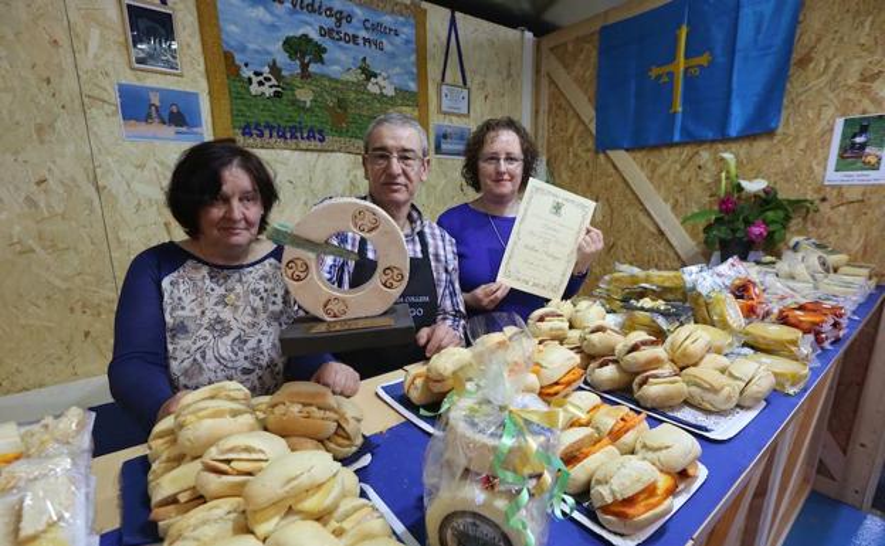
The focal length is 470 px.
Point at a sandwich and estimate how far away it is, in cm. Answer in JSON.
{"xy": [295, 489], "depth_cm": 48.9}
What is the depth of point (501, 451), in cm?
48.7
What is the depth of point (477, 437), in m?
0.51
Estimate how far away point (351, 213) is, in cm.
66.0
